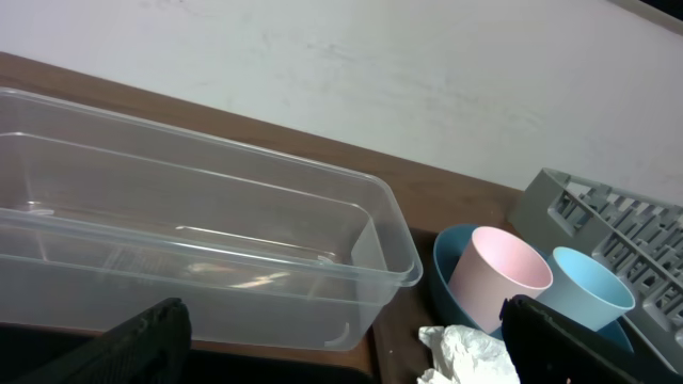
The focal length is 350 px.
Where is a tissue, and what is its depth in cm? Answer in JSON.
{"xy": [470, 357], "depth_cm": 26.2}
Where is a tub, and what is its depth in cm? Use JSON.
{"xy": [191, 256], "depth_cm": 18.9}
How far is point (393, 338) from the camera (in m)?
0.298
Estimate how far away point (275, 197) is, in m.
0.309
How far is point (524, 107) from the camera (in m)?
0.620
